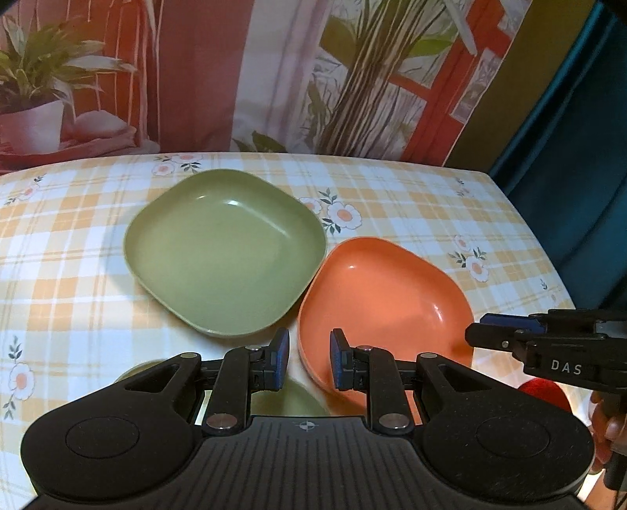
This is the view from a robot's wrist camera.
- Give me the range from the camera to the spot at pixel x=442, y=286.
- approximately 25.3 cm
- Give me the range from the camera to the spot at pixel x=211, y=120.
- approximately 37.3 cm
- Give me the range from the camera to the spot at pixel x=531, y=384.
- approximately 17.6 cm
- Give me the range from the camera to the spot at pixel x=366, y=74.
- approximately 34.6 cm
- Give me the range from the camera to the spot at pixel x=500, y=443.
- approximately 4.3 cm
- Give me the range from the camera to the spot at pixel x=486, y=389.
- approximately 6.8 cm
